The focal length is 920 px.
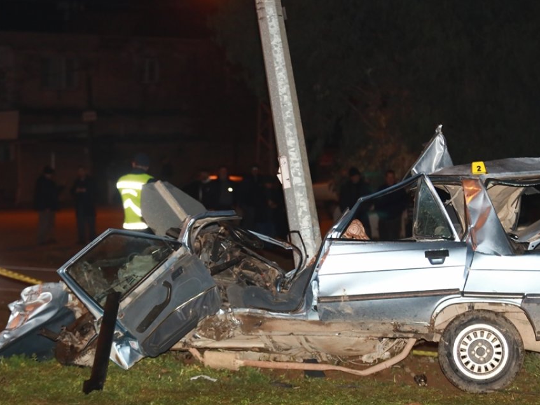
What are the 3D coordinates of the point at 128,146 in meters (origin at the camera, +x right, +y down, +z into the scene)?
(-6.89, -2.73, 44.65)

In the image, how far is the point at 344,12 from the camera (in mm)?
16312

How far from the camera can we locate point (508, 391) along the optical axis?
7014mm

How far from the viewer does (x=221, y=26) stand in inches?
695

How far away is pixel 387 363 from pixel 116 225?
19508mm

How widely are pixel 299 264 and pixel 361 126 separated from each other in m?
10.5

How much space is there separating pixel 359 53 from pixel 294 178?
7977 millimetres

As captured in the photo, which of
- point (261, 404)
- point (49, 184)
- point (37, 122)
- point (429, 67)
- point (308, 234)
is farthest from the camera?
point (37, 122)

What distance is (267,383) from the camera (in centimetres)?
726

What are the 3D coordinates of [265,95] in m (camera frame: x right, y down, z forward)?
(-0.09, -2.15, 18.30)

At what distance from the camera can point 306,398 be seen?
21.8 ft

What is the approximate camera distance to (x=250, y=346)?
744 centimetres

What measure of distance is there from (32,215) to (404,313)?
2658 centimetres

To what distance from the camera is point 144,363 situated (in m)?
7.75

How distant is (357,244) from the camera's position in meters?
7.19

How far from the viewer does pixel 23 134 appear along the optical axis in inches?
1680

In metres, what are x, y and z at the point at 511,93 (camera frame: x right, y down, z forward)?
(4.25, -1.93, 16.17)

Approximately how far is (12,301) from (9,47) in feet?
108

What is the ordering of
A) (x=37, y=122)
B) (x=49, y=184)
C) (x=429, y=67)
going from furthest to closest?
(x=37, y=122) → (x=49, y=184) → (x=429, y=67)

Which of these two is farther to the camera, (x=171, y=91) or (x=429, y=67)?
(x=171, y=91)

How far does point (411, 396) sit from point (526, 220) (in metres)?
8.25

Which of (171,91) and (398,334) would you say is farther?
(171,91)
